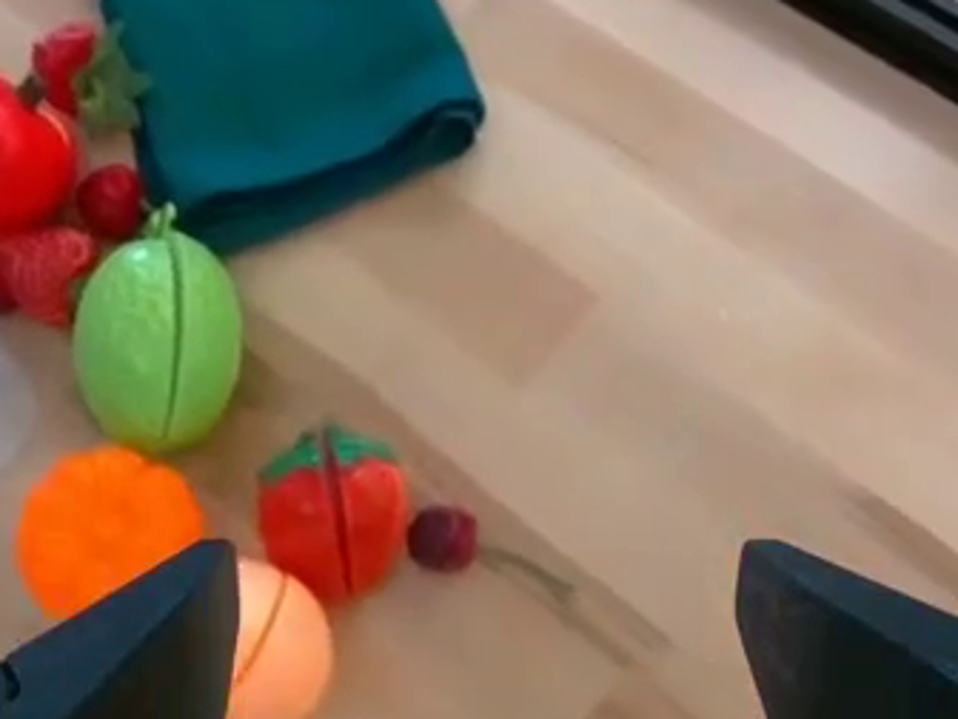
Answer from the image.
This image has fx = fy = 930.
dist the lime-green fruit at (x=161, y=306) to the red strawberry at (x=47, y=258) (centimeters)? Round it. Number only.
5
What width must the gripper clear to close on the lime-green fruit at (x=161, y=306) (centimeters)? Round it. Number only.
6
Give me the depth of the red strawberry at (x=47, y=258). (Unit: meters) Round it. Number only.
0.29
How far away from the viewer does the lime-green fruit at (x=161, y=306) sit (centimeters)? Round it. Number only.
27
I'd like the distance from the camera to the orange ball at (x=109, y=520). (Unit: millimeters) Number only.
255
